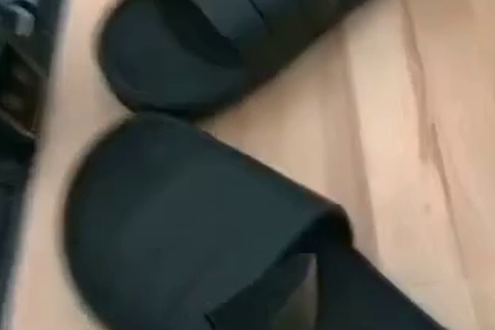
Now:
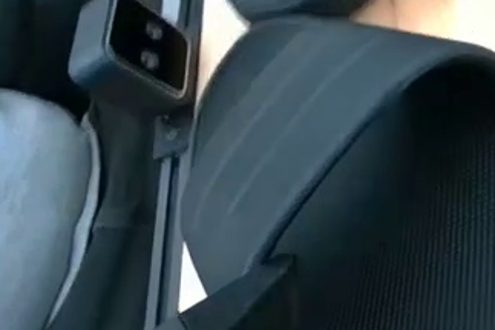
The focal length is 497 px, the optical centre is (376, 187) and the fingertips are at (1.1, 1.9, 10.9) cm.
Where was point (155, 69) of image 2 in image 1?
[16, 112]
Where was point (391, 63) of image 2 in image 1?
[287, 214]
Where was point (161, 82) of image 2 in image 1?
[18, 122]
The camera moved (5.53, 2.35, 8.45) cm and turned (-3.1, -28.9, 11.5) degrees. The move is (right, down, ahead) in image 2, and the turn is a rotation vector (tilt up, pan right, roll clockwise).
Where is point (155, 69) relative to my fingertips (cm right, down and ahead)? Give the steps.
Same point in image 1: (16, 112)
Lens distortion: small
Corrected for the turn = (16, 112) rotated by (3.1, 28.9, -11.5) degrees = (304, 138)
Disparity in x = 304 - 155 = 149 px
Pixels from centre = 304 - 376 = -72 px
Depth = (focal length * move right - pixels from centre * move ahead) / disparity = (497 * 5.53 - (-72) * 8.45) / 149 = (2748.41 - (-608.4)) / 149 = 3356.81 / 149 = 22.5 cm
Right of the camera = (x - centre x) * depth / focal length = (155 - 376) * 22.5 / 497 = -10.0 cm
Down from the camera = (y - centre y) * depth / focal length = (69 - 187) * 22.5 / 497 = -5.3 cm
From the fingertips = (right, down, depth) - fingertips = (-10.0, -5.3, 22.5) - (1.1, 1.9, 10.9) = (-11.1, -7.2, 11.6) cm
If I closed now, would that point be between the fingertips? no
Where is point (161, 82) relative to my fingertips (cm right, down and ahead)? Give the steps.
Same point in image 1: (18, 122)
Lens distortion: small
Corrected for the turn = (18, 122) rotated by (3.1, 28.9, -11.5) degrees = (307, 146)
Disparity in x = 307 - 161 = 146 px
Pixels from centre = 307 - 376 = -69 px
Depth = (focal length * move right - pixels from centre * move ahead) / disparity = (497 * 5.53 - (-69) * 8.45) / 146 = (2748.41 - (-583.05)) / 146 = 3331.46 / 146 = 22.8 cm
Right of the camera = (x - centre x) * depth / focal length = (161 - 376) * 22.8 / 497 = -9.9 cm
Down from the camera = (y - centre y) * depth / focal length = (82 - 187) * 22.8 / 497 = -4.8 cm
From the fingertips = (right, down, depth) - fingertips = (-9.9, -4.8, 22.8) - (1.1, 1.9, 10.9) = (-11.0, -6.7, 11.9) cm
If I closed now, would that point be between the fingertips? no
